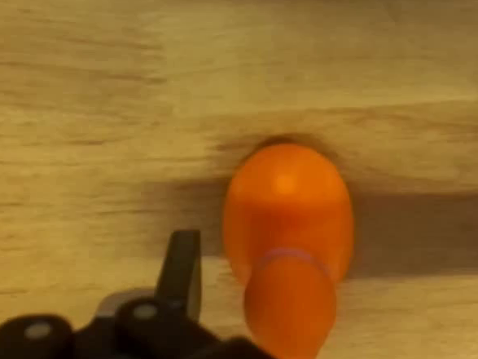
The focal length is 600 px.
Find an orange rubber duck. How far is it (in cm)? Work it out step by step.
Position in the image: (288, 217)
Edge pixels: (227, 259), (350, 259)
Size in the image = 350 − 227 = 123 px
Physical size ≈ 3.4 cm
Depth = focal length × physical size ÷ size in the image = 600 × 3.4 ÷ 123 = 16.6 cm
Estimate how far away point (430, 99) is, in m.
0.16
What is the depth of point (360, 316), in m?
0.20
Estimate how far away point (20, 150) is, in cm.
17.5
